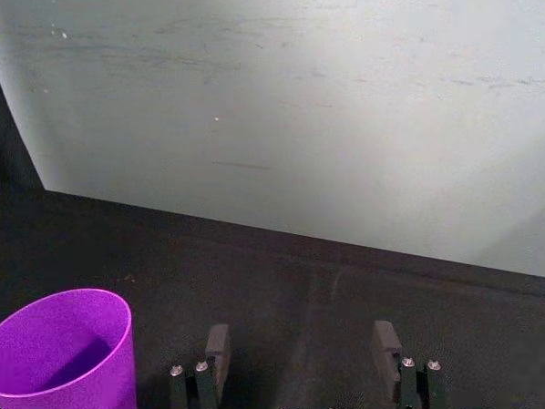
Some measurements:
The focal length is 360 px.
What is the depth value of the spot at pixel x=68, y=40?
~70.7cm

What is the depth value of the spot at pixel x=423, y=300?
~30.9cm

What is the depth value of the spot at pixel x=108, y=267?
~34.3cm

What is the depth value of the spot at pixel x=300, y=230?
~74.6cm

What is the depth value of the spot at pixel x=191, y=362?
~25.5cm

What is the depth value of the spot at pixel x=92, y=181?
~85.3cm

